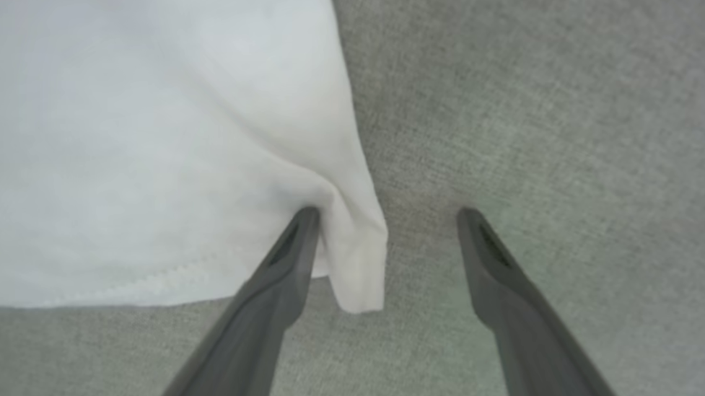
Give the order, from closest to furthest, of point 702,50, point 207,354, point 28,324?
point 207,354 < point 702,50 < point 28,324

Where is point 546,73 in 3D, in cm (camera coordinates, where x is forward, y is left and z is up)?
(8.8, -5.1, 3.3)

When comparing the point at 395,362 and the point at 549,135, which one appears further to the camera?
the point at 395,362

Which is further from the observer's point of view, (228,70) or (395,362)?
(395,362)

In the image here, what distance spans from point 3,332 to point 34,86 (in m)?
0.09

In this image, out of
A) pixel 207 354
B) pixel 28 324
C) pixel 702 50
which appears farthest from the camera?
pixel 28 324

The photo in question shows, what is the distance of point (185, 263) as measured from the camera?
0.10 meters

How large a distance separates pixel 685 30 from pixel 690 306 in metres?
0.10

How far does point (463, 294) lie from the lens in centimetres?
11.2

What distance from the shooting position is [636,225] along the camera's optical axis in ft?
0.35

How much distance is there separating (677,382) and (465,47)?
167 millimetres

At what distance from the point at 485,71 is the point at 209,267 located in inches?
3.65

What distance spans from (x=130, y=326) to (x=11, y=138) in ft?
0.20

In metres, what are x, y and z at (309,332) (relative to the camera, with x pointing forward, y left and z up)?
(0.117, 0.014, -0.044)

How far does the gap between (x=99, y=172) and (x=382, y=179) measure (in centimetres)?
7.1

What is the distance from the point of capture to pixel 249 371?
2.57 inches

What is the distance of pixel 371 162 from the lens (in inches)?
3.74

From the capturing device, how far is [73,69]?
0.08m

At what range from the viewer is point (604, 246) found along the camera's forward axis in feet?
0.35

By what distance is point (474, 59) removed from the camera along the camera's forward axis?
0.09 metres

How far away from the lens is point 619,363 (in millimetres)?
127

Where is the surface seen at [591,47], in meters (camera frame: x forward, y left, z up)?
(0.087, -0.063, 0.040)

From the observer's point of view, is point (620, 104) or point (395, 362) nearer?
point (620, 104)
